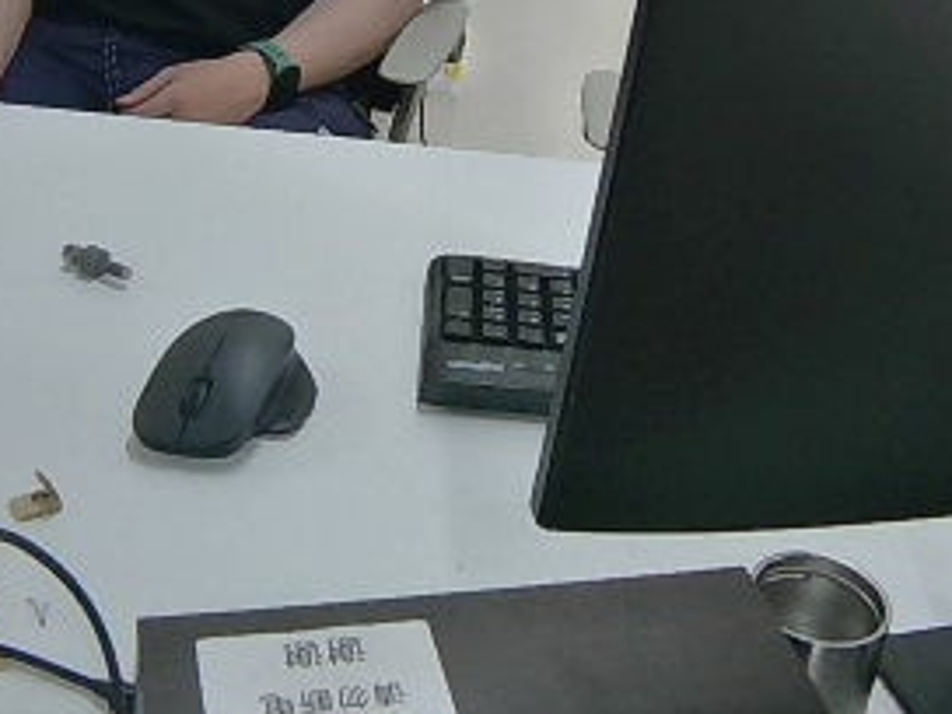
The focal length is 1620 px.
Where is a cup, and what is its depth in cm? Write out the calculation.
Location: (827, 610)
Opposite edges: (802, 555), (868, 694)
Apparent span = √((868 - 802)² + (694 - 555)²) = 154 px
Physical span ≈ 6.0 cm
Distance = focal length × physical span / apparent span = 1620 × 6.0 / 154 = 63.1 cm
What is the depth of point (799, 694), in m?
0.564
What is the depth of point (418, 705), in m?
0.530
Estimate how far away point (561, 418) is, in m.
0.498
